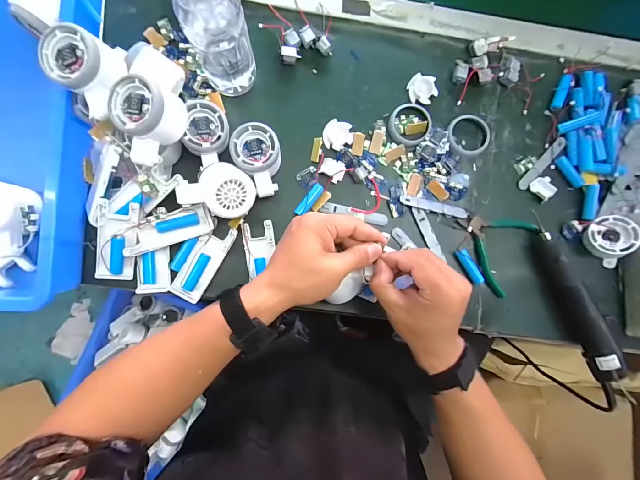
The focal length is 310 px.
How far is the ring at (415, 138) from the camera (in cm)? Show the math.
Edges: (387, 124), (431, 124)
Actual size ~ 6.2 cm
Size in the image = 431 - 387 = 44 px
Distance from the camera = focal length * actual size / size in the image = 310 * 6.2 / 44 = 43.7 cm
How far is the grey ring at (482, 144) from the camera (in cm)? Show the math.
Edges: (447, 135), (490, 135)
Actual size ~ 6.0 cm
Size in the image = 490 - 447 = 43 px
Distance from the camera = focal length * actual size / size in the image = 310 * 6.0 / 43 = 43.3 cm
